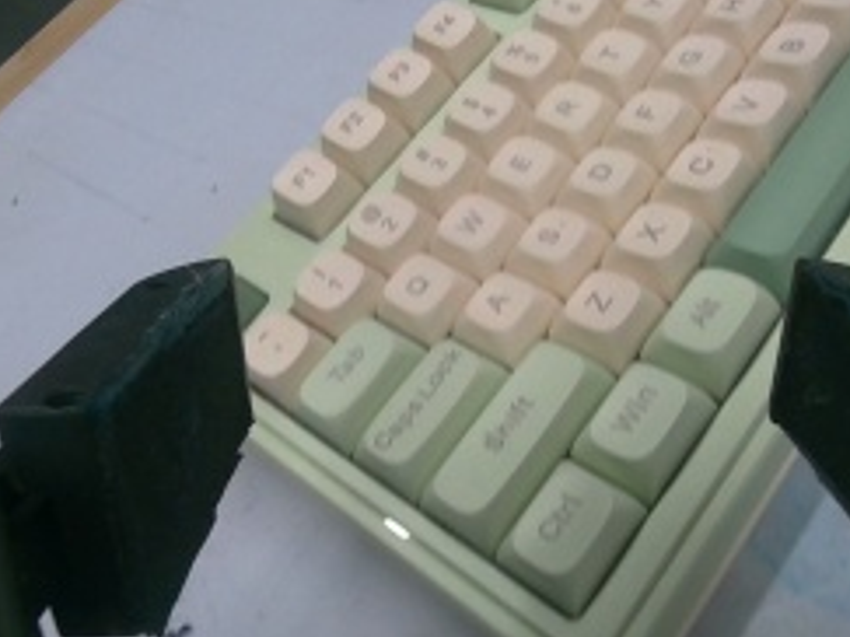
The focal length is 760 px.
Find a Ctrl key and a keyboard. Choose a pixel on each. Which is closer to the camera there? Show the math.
Ctrl key: at (561, 547), depth ≈ 12.6 cm
Keyboard: at (676, 113), depth ≈ 16.7 cm
Comparison: 12.6 < 16.7
Closer to the camera: Ctrl key
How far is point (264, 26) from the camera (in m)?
0.313
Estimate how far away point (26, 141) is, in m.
0.331
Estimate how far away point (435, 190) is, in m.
0.175
